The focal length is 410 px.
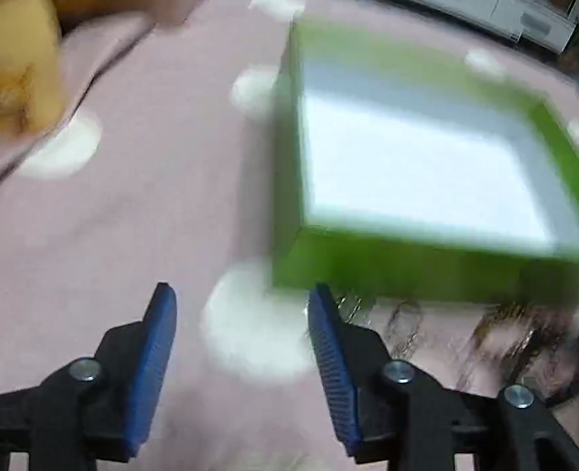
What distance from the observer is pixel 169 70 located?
0.33 meters

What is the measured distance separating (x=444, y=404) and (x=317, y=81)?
322mm

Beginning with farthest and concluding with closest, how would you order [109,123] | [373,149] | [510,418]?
1. [373,149]
2. [109,123]
3. [510,418]

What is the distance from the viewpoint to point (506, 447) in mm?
63

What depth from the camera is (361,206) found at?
0.29 meters

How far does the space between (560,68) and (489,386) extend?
2725 millimetres

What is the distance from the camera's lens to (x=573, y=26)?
1764mm

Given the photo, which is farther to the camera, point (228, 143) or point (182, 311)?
point (228, 143)

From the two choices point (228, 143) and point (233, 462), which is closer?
point (233, 462)

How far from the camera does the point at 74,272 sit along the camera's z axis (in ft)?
0.69

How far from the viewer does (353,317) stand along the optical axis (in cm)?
24.1

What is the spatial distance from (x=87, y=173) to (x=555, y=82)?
0.77m

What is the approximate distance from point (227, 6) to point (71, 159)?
299mm

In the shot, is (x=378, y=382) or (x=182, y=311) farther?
(x=182, y=311)

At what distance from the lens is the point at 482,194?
34.3 cm

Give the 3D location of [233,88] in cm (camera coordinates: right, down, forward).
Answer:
(-4.7, -12.8, 34.0)

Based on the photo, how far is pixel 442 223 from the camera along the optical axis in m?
0.31

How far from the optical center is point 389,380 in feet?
0.26

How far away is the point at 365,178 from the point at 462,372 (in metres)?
0.16

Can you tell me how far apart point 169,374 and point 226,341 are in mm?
35

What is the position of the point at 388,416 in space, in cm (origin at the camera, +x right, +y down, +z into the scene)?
(2.0, 3.6, 7.5)

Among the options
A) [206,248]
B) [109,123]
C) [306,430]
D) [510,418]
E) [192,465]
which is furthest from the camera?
[109,123]

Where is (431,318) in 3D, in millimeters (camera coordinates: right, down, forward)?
(93, 55, 256)
